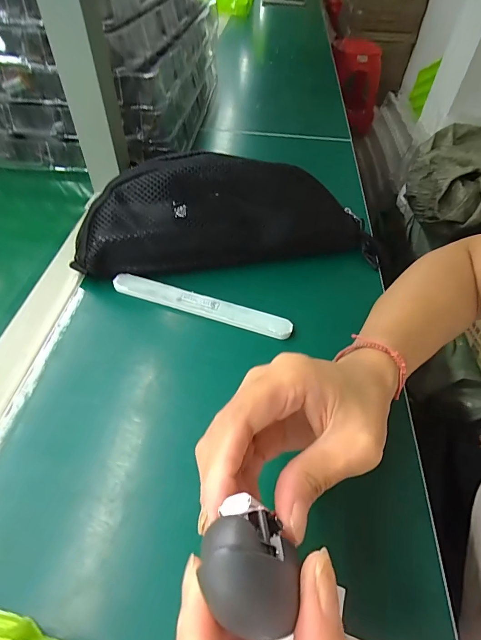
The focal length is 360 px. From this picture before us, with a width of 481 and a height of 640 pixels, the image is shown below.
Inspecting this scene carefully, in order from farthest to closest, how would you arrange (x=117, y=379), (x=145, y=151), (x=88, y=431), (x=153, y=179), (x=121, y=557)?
(x=145, y=151)
(x=153, y=179)
(x=117, y=379)
(x=88, y=431)
(x=121, y=557)

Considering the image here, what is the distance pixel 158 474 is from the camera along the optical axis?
235mm

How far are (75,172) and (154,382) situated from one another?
362mm

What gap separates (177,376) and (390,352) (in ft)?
0.523

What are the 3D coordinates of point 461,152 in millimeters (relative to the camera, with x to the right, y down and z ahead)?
(680, -517, 1093)

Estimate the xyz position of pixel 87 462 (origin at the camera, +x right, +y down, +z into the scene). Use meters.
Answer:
(-0.104, 0.097, 0.241)

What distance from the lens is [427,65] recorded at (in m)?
1.980

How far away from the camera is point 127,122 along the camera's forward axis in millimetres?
450

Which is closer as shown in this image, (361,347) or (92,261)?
(361,347)

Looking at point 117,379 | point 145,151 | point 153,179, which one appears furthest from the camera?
point 145,151

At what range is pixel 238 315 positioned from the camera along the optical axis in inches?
12.56

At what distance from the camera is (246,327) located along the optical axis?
12.52 inches

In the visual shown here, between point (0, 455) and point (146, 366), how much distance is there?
11.4 centimetres

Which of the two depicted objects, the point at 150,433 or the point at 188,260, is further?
the point at 188,260

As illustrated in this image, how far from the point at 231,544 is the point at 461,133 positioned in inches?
56.82

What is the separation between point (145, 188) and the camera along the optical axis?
31.8cm

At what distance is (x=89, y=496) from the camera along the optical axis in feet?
0.747

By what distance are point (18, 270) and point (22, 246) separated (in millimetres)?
52

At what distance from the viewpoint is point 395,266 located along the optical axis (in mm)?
1389

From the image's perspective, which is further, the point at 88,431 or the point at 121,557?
the point at 88,431

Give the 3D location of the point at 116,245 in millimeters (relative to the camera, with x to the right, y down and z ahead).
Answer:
(-113, -67, 322)

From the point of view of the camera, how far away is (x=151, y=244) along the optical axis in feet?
1.084

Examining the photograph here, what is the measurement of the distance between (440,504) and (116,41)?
2.261ft
